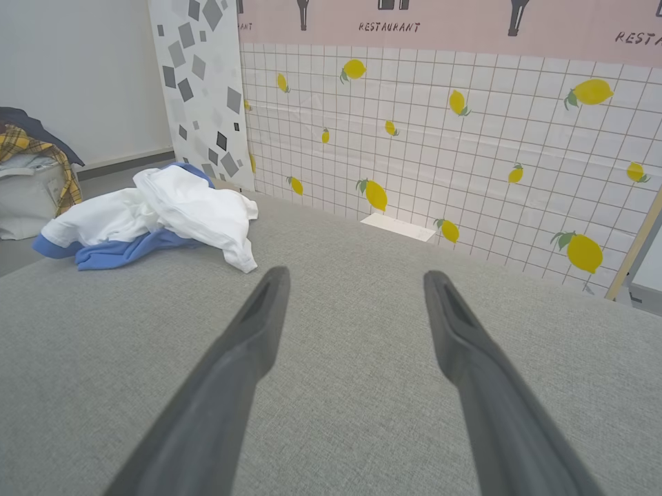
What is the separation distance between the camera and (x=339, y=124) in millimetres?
1065

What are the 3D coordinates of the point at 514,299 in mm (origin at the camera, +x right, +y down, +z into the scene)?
(207, 58, 375)

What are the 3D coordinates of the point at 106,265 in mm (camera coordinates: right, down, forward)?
(-277, 22, 428)

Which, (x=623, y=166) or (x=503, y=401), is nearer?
(x=503, y=401)

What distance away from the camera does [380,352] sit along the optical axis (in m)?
0.306

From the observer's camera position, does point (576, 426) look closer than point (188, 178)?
Yes

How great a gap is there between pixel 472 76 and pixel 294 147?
62.5 cm

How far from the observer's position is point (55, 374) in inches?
11.96

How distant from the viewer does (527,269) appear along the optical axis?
2.946 feet

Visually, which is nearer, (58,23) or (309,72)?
(309,72)

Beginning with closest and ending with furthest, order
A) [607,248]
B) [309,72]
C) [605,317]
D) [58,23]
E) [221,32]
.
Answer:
[605,317] → [607,248] → [309,72] → [221,32] → [58,23]

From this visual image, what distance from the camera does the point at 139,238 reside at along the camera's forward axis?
44.6 centimetres

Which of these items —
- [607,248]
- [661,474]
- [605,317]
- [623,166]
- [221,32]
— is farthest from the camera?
[221,32]

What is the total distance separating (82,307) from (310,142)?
0.913 meters

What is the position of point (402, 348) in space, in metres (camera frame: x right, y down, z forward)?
(0.065, 0.092, 0.308)

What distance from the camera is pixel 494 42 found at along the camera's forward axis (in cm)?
74.5

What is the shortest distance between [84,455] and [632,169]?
0.979 m

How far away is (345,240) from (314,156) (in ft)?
2.469

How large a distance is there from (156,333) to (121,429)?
0.307 feet

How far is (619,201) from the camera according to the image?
71.6 centimetres

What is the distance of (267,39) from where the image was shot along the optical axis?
109.0cm

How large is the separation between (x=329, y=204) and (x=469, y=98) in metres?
0.561

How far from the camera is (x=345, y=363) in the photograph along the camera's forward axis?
29.5 cm
